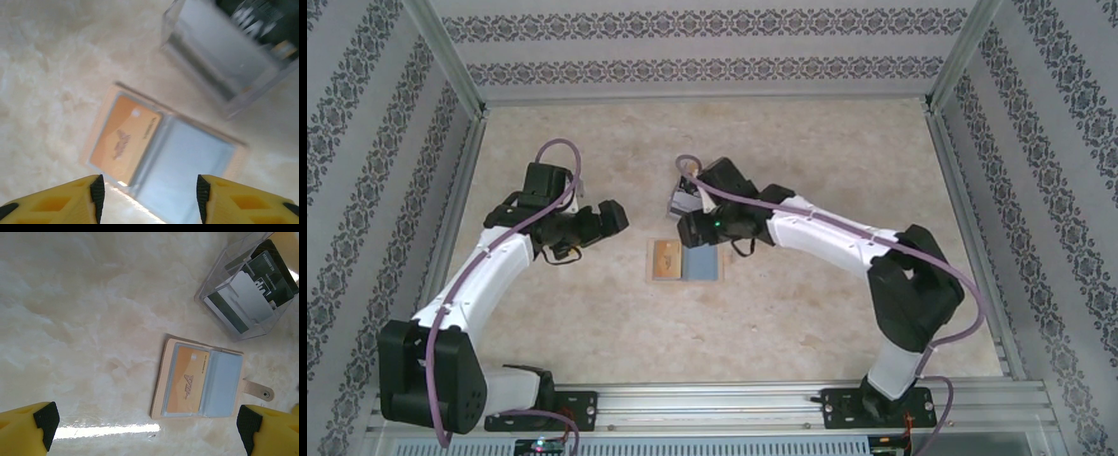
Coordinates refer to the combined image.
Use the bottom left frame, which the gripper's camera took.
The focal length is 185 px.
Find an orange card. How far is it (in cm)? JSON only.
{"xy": [187, 382], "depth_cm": 24.3}
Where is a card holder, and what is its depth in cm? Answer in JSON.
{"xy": [160, 386], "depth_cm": 22.9}
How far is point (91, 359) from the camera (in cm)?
19.3
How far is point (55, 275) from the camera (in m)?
0.171
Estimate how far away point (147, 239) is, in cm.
20.8
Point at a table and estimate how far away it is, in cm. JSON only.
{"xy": [93, 325], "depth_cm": 19.1}
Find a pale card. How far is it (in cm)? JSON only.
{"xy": [250, 295], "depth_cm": 23.2}
